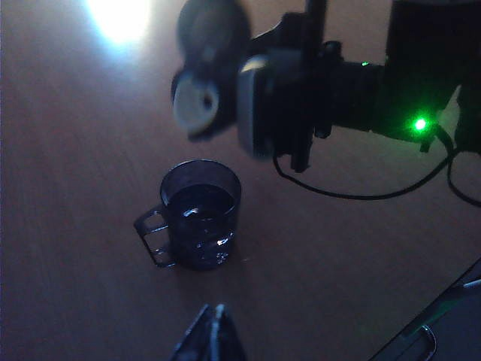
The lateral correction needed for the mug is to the left.
